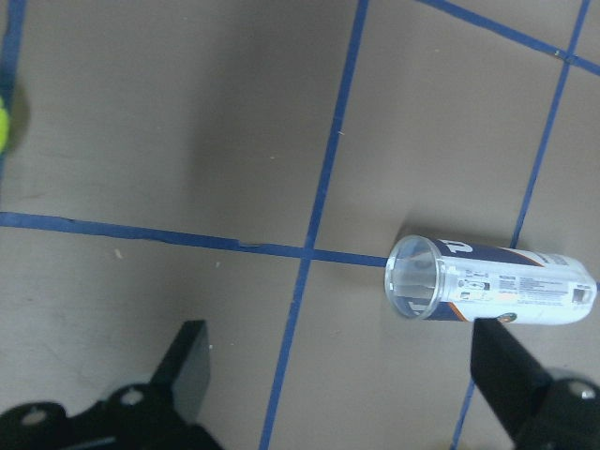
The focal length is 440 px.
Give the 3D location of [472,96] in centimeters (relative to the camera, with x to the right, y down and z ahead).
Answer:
(15.7, -12.1, 41.7)

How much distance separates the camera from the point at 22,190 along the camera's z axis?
0.985 feet

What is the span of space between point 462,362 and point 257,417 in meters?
0.236

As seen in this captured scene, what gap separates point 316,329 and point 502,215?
0.233 metres

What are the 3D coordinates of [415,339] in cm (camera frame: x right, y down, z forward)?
(11.3, 12.2, 45.8)

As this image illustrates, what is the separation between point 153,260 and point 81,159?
0.295ft

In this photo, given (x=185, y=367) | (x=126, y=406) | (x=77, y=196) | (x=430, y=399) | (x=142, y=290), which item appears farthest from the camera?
(x=430, y=399)

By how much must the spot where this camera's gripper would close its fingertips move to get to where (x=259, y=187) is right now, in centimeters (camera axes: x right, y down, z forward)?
(-5.1, -6.9, 20.1)

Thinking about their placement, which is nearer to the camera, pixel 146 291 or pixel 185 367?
pixel 185 367

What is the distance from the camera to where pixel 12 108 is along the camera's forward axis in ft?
0.945

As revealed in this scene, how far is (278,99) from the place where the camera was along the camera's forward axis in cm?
35.1

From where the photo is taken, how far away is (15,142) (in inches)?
11.52

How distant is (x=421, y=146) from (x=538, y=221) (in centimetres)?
18.3

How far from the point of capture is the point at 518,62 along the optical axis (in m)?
0.428

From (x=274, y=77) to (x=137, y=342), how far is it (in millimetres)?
238

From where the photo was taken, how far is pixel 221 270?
364 millimetres

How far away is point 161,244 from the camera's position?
342 mm

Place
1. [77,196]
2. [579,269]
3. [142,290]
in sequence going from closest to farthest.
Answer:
[77,196], [142,290], [579,269]

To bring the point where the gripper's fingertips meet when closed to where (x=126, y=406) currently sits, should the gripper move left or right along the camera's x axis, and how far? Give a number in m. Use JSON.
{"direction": "left", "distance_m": 0.051}

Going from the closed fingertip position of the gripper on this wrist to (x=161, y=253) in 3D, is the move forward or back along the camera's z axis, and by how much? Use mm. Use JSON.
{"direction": "forward", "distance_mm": 184}

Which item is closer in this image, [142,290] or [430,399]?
[142,290]

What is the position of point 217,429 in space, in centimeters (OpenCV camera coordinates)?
(-8.2, 18.6, 39.4)

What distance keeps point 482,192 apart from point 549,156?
9.4 centimetres

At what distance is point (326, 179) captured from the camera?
381mm

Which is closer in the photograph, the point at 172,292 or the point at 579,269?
the point at 172,292

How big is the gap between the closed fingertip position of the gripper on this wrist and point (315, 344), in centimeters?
26.5

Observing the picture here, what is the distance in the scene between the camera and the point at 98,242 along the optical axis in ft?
1.066
